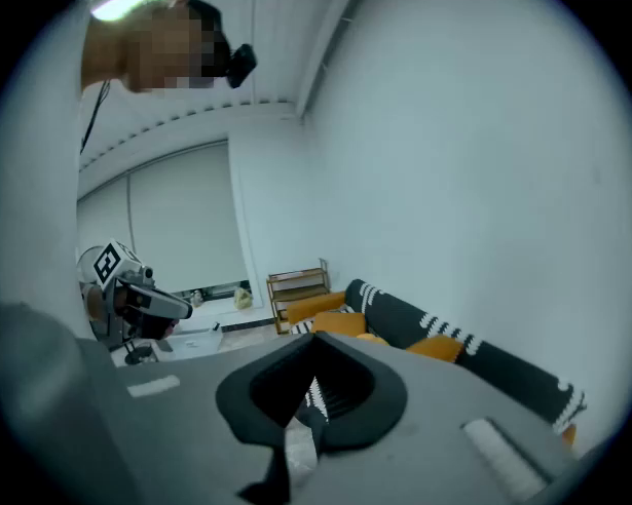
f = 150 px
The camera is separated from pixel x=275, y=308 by 1.86 m.
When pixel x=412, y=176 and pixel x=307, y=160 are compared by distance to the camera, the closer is pixel x=412, y=176.
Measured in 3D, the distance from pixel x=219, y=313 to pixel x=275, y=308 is 0.75 m.
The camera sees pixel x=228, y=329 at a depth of 1.78 m.
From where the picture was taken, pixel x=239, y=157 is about 1.63 m away.
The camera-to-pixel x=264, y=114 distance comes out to 1.57 m.
